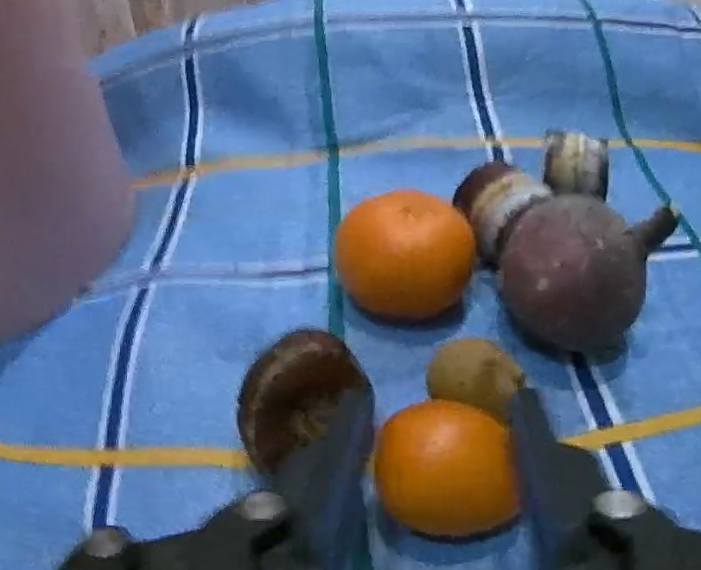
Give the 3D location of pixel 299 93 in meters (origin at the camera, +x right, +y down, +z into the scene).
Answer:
(-0.029, -0.098, 0.262)

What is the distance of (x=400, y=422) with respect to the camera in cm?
12.4

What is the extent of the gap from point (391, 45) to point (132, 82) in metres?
0.153

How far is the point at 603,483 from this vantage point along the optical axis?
3.13 inches

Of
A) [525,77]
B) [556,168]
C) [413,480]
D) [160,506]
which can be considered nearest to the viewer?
[413,480]

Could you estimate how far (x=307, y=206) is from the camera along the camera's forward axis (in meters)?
0.232

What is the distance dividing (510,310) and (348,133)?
13.6 cm

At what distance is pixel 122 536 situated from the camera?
0.074 meters

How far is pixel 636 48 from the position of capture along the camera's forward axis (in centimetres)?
24.8

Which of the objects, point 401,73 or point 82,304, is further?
point 401,73

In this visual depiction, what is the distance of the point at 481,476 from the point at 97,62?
0.326 m

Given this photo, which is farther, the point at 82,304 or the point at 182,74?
the point at 182,74

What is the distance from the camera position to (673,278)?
0.183 metres

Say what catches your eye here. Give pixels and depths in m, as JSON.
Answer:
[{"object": "small tan fruit", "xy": [474, 374], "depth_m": 0.138}, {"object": "blue checked cloth", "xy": [695, 88], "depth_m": 0.245}, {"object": "purple stemmed fruit", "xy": [574, 278], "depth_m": 0.143}, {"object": "dark brown fruit", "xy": [302, 404], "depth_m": 0.133}, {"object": "small orange", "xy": [449, 473], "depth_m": 0.114}]

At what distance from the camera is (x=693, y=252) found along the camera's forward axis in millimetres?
192

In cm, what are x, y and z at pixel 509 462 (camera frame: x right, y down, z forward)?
(3.6, 4.2, 11.5)

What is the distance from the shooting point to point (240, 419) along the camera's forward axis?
0.137 m

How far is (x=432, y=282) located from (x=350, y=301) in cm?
3.4
